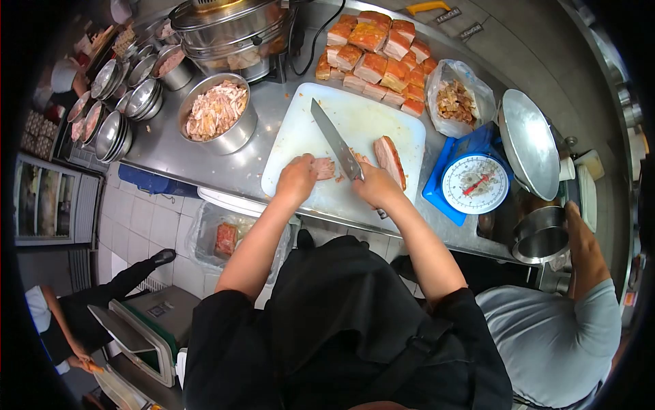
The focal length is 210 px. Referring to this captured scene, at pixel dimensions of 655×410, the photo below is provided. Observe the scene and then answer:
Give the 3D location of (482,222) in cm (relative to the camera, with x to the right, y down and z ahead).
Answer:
(83.7, 8.5, 98.4)

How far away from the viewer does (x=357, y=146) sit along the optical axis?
52.9 cm

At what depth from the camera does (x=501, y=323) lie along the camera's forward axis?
391 millimetres

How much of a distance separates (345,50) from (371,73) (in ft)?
0.324

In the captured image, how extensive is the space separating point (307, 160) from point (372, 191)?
0.501ft

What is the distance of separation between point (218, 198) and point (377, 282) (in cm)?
93.7

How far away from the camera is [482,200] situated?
0.500 m

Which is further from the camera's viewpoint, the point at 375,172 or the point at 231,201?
the point at 231,201

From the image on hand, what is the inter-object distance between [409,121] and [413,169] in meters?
0.152

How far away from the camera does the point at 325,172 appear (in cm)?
49.8

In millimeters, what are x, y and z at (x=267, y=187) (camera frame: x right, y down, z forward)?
(-164, -48, 483)

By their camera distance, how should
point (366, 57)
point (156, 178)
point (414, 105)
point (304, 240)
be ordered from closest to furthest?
point (366, 57) → point (414, 105) → point (156, 178) → point (304, 240)

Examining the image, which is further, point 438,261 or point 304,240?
point 304,240

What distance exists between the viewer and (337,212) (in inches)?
19.84

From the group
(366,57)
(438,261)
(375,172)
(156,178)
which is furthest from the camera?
(156,178)

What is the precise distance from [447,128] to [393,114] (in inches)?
7.09

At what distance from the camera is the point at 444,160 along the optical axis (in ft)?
1.883

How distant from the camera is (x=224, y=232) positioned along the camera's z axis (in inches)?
49.99

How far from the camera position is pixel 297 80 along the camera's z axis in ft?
1.833

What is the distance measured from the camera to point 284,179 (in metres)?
0.403

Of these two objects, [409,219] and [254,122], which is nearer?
[409,219]

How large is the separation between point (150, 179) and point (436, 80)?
128.0 cm

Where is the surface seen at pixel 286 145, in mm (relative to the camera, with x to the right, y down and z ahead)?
(-122, -152, 493)
